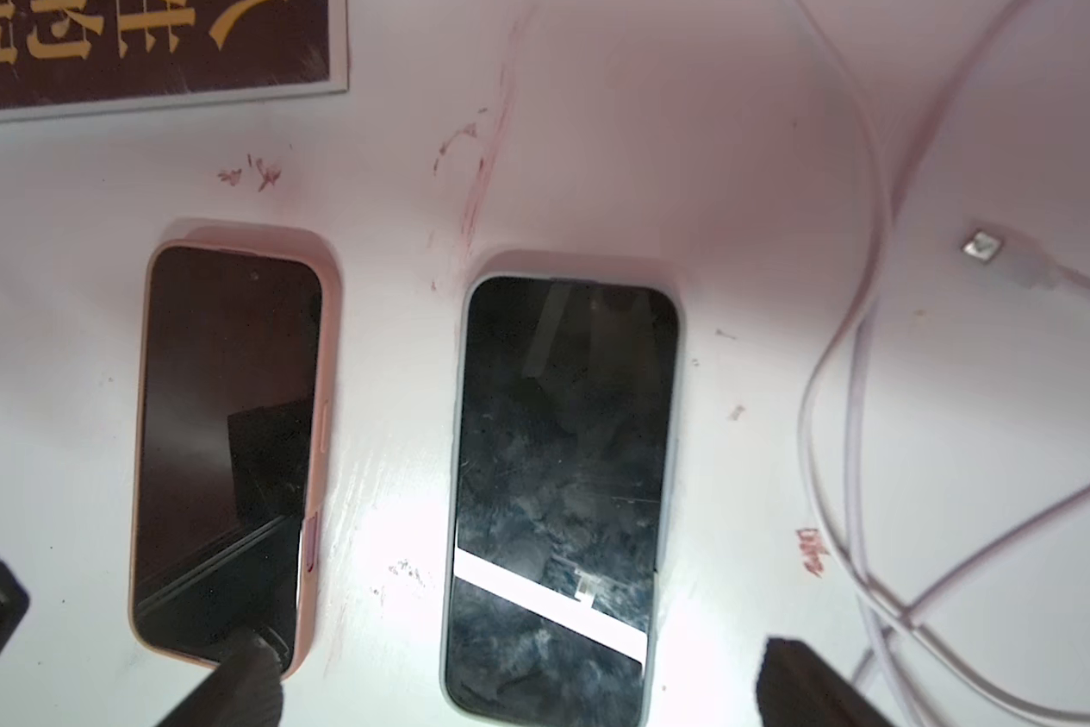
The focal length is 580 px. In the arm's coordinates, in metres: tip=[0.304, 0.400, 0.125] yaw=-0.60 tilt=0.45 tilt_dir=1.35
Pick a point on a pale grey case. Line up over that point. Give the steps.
Pale grey case: at (562, 504)
Spot straight below the gripper: (569, 492)
Offset right in the image ≈ -0.003 m
Offset up in the image ≈ -0.004 m
Image right, in the arm's axes = (cos(yaw), sin(yaw)) = (cos(-0.60), sin(-0.60)) = (0.825, -0.565)
Image up, in the arm's axes = (-sin(yaw), cos(yaw)) = (0.565, 0.825)
Move = offset right × image right + offset up × image up = -0.003 × (0.825, -0.565) + (-0.004) × (0.565, 0.825) = (-0.005, -0.002) m
Target = tip + move = (0.304, 0.400) + (-0.005, -0.002) = (0.299, 0.398) m
Length of the move = √((-0.005)² + (-0.002)²) = 0.005 m
Already lined up (within 0.02 m)? 0.005 < 0.02, so yes
